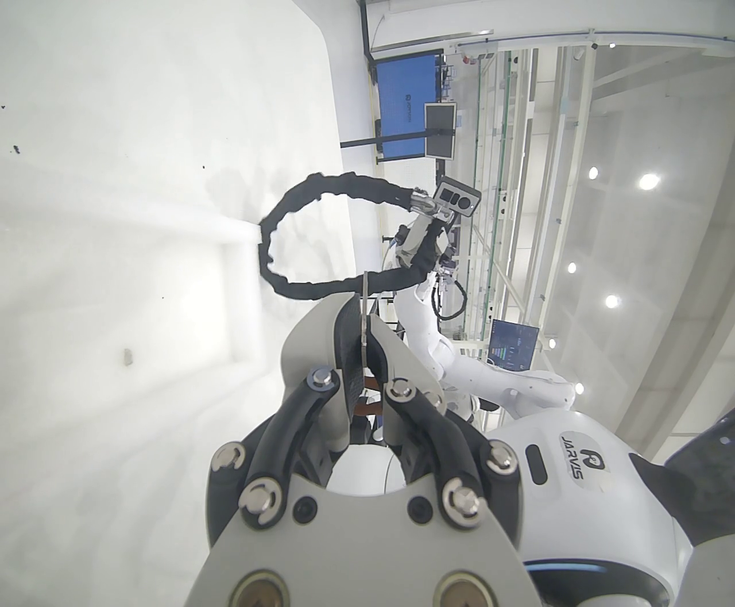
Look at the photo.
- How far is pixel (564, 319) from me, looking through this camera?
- 4.80 m.
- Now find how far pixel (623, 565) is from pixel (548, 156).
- 5.49 m.
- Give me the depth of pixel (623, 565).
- 0.29 m.
